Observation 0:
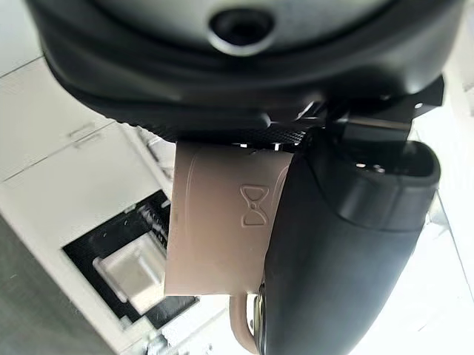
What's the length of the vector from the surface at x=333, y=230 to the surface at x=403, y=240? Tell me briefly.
Somewhere around 17mm.

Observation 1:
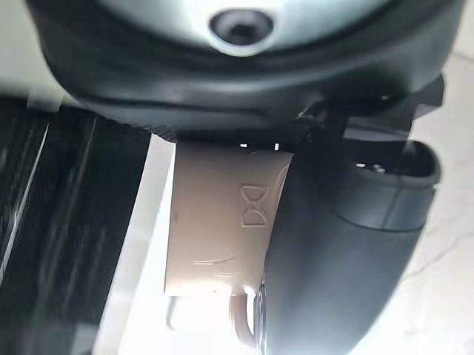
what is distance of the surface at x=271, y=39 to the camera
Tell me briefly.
About 44mm from the camera.

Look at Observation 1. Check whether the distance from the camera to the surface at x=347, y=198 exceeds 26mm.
yes

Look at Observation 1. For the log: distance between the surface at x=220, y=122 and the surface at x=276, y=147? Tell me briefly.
I get 39mm.

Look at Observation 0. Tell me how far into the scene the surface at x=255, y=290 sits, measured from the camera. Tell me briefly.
It's 93mm away.

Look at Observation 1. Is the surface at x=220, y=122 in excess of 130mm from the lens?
no

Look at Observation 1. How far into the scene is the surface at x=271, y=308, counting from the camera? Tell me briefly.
About 83mm from the camera.

